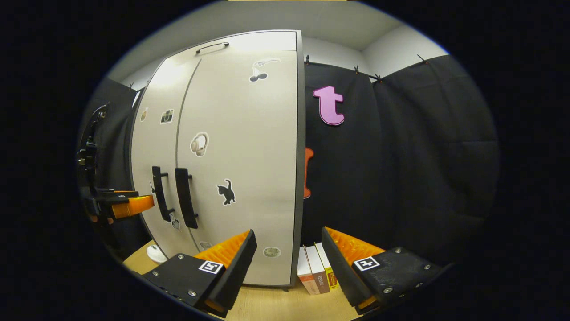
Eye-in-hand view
Compute the depth of the spot at pixel x=388, y=216 in camera coordinates. [centimeters]
Answer: About 68.7 centimetres.
What distance is the spot at pixel x=188, y=88 from the camera at? [centimeters]
Answer: About 21.5 centimetres.
Along the camera's viewing axis, how much farther is the spot at pixel x=385, y=195 than the spot at pixel x=257, y=194? [centimeters]
Answer: About 47.7 centimetres.
need distance the spot at pixel x=384, y=78 to the spot at pixel x=257, y=194
[centimeters]
Answer: About 122.5 centimetres.
How far does the spot at pixel x=385, y=195 sit from the spot at pixel x=293, y=91? [centimeters]
Answer: About 89.7 centimetres.
Which is nearer in depth, the spot at pixel x=293, y=91 or the spot at pixel x=384, y=78?
Answer: The spot at pixel x=293, y=91.
Where along the depth axis is the spot at pixel x=277, y=174, counting from the camera? [centimeters]
Answer: About 25.4 centimetres.
